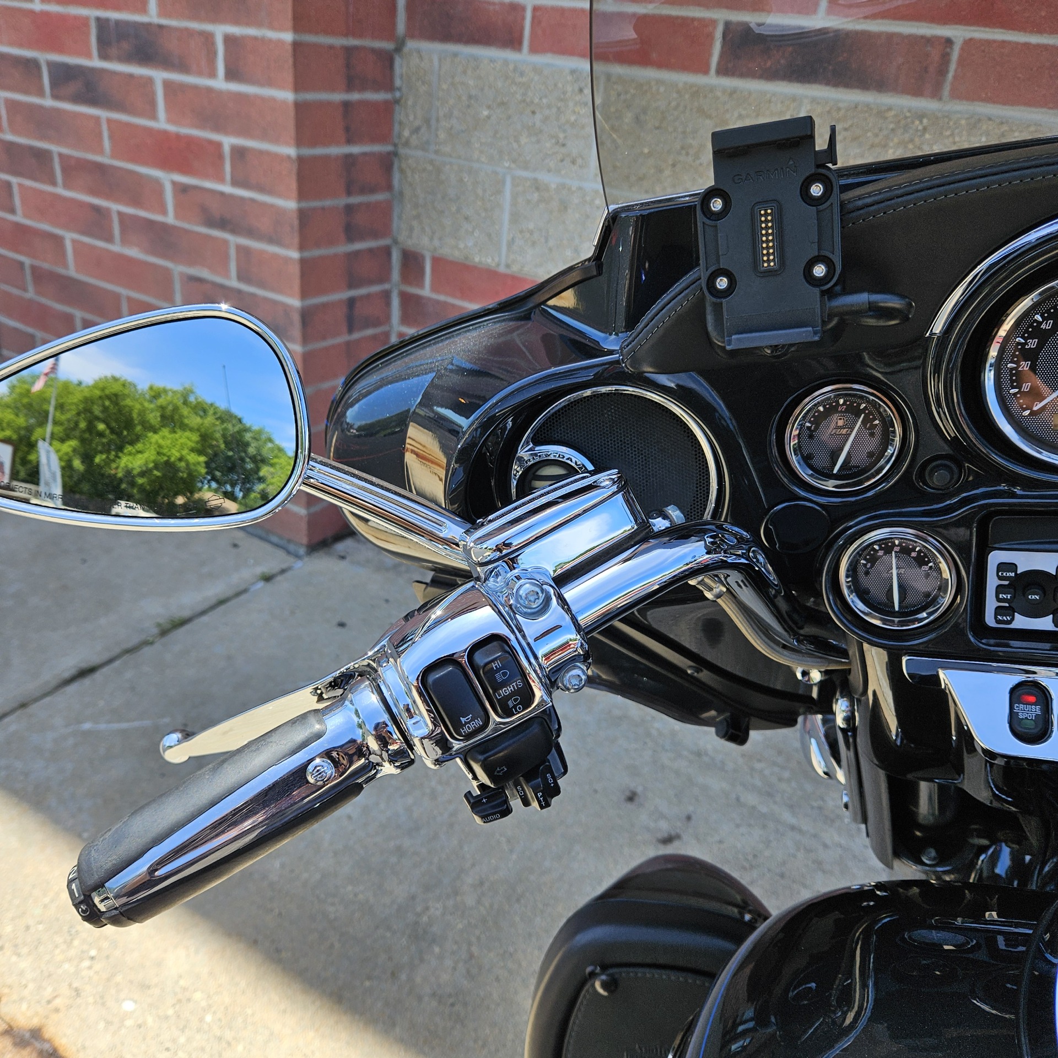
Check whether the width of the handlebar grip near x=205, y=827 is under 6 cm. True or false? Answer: true
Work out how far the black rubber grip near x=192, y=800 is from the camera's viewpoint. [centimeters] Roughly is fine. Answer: 56 cm
